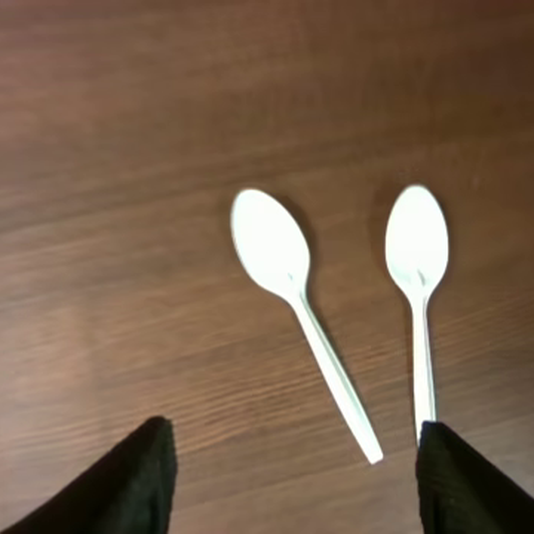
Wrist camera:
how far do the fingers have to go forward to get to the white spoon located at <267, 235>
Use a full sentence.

Only counting the approach direction, the white spoon located at <267, 235> is forward of the fingertip plane by 0.182 m.

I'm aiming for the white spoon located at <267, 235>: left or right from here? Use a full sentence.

The white spoon located at <267, 235> lies to the gripper's left.

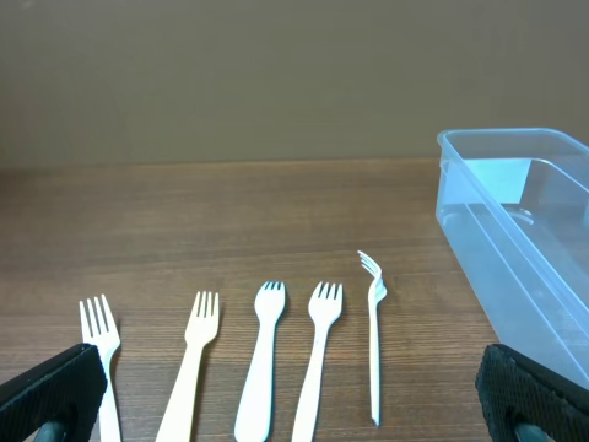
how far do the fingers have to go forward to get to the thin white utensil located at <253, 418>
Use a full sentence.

Only counting the approach direction, the thin white utensil located at <253, 418> is forward of the fingertip plane by 0.106 m.

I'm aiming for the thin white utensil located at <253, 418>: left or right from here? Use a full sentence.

The thin white utensil located at <253, 418> lies to the gripper's left.

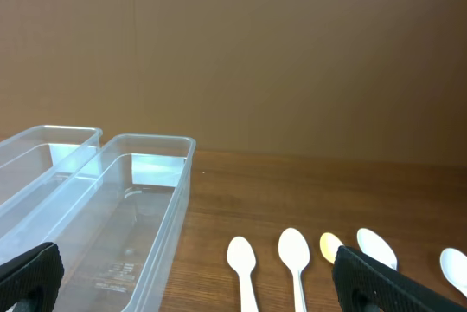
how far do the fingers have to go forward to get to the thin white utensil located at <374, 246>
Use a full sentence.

Only counting the approach direction, the thin white utensil located at <374, 246> is forward of the fingertip plane by 0.197 m.

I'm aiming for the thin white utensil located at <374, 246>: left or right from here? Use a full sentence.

The thin white utensil located at <374, 246> lies to the gripper's right.

